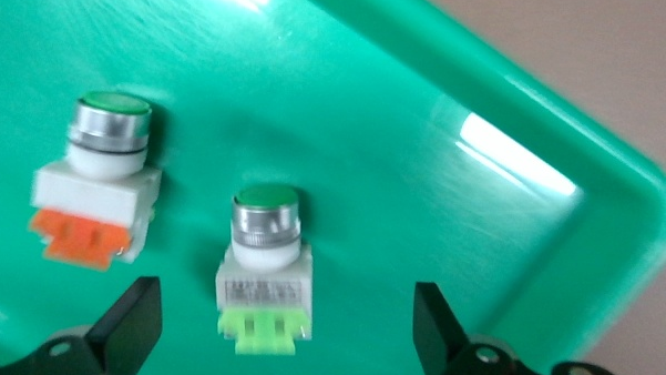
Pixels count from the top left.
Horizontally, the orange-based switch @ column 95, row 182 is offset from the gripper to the left.
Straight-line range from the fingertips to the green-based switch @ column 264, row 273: 1.5cm.
